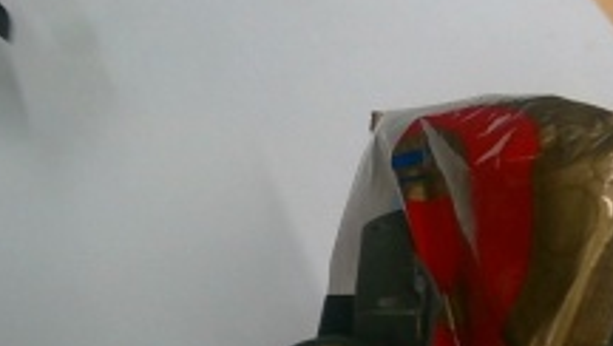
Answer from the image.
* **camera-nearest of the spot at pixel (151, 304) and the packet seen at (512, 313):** The packet seen at (512, 313)
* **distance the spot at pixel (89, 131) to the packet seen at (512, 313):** 0.358 meters
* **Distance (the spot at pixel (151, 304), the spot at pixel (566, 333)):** 0.294 meters
